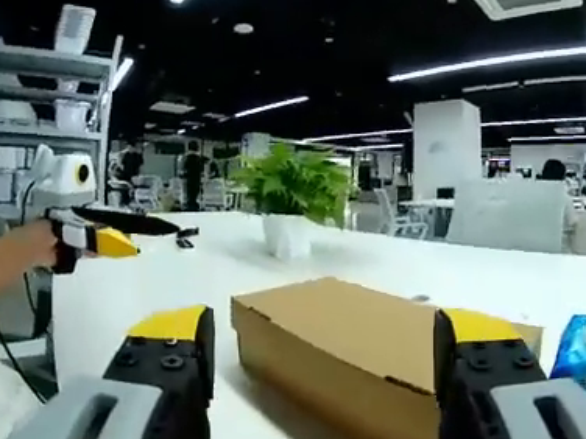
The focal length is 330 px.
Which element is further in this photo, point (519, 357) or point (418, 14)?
point (418, 14)

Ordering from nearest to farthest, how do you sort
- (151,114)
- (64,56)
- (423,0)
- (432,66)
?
(64,56) → (423,0) → (432,66) → (151,114)

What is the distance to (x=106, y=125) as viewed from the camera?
1.946 meters

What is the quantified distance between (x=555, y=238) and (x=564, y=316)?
2.062ft

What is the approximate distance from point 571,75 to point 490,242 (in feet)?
14.946

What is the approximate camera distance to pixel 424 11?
2.571 m

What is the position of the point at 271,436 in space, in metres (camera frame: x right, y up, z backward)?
(-0.022, -0.204, -0.256)

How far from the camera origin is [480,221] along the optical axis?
1.081m

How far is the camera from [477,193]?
1.109m

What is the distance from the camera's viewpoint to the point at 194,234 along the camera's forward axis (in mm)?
1211

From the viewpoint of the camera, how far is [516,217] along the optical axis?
98.3 centimetres

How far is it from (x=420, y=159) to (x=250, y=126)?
2945 millimetres

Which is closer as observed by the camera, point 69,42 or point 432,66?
point 69,42

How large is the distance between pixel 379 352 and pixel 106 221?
0.346 m

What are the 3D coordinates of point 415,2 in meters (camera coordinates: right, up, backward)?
(1.156, 2.023, -2.446)

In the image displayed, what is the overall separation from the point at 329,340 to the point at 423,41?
388.0 centimetres

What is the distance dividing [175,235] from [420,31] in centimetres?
332.0

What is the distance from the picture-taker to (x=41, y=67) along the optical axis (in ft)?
5.606

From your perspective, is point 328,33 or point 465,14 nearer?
point 465,14

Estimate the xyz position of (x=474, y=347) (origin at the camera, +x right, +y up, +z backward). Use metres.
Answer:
(0.051, -0.040, -0.080)

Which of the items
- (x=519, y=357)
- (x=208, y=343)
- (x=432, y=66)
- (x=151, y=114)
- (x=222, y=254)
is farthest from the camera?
(x=151, y=114)

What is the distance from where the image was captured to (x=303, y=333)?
0.941 ft

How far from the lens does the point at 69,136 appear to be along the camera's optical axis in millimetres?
1806
